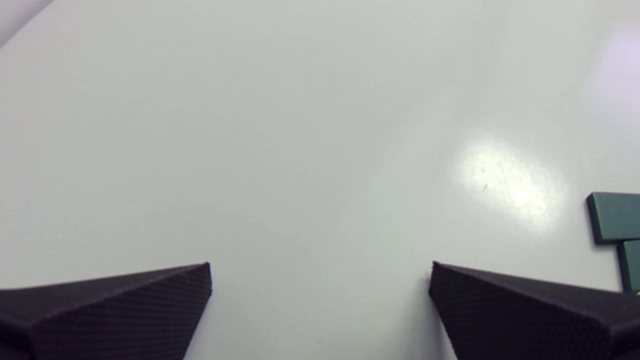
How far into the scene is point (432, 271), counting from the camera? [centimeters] 11.1 cm
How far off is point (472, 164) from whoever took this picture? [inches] 5.3 in
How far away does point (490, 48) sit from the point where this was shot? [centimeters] 16.6 cm
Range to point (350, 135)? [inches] 5.7 in
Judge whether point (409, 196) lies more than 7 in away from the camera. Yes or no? no
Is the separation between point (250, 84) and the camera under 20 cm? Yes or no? yes
